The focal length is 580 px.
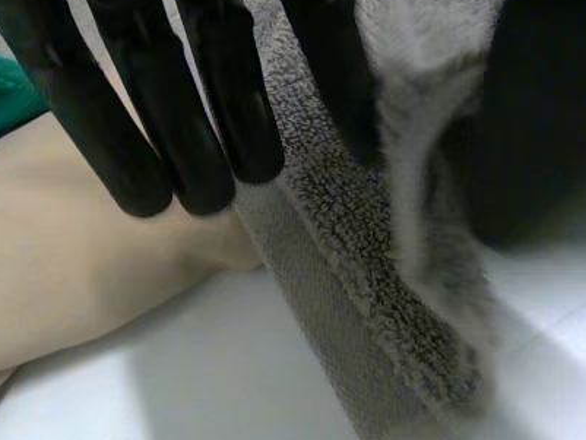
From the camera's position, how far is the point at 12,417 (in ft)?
0.596

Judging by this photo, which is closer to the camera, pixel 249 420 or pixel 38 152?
pixel 249 420

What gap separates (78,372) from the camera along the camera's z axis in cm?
18.5

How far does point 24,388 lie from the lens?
188mm

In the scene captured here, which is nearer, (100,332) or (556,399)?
(556,399)

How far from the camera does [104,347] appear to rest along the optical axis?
188mm

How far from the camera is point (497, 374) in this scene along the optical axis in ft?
0.444

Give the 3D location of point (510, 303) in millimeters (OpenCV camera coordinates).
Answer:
(57, 22, 148)

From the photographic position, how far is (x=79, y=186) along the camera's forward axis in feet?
0.683

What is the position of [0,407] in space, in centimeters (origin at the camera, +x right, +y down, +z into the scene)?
(-9.6, 6.2, 18.6)

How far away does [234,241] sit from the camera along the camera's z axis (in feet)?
0.611

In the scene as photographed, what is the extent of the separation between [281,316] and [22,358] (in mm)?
87

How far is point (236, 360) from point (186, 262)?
0.038 meters

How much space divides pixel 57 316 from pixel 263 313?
69mm

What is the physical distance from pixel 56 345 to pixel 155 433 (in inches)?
1.98

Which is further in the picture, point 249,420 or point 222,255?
point 222,255

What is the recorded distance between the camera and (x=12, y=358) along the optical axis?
184 mm

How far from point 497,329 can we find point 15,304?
15.2cm

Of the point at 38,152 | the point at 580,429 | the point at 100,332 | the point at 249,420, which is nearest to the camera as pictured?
the point at 580,429

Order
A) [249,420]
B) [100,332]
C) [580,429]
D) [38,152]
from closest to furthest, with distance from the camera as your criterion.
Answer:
[580,429] < [249,420] < [100,332] < [38,152]

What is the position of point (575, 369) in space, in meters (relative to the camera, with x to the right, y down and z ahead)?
(0.066, 0.035, 0.132)

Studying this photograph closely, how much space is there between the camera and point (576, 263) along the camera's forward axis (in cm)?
14.9

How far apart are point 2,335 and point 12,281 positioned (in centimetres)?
1.9
